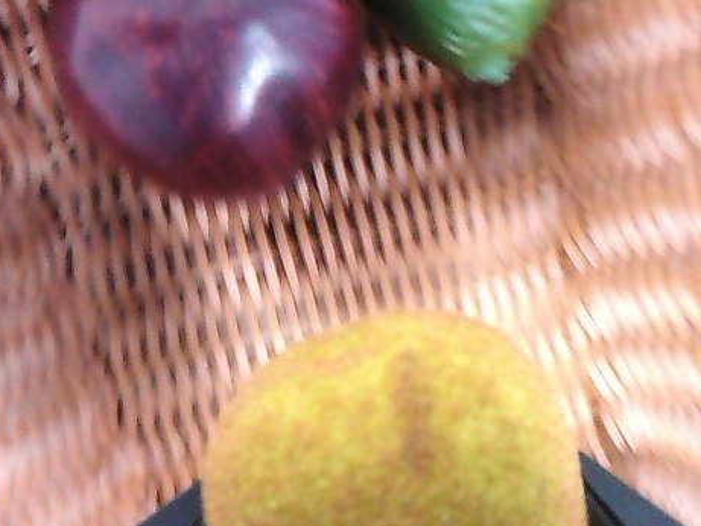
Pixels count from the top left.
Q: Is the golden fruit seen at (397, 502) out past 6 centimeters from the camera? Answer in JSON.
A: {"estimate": true}
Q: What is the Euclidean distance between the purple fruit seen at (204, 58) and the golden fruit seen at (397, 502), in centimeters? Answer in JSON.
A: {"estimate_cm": 9.2}
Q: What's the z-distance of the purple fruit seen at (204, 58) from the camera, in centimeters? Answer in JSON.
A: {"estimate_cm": 13.5}
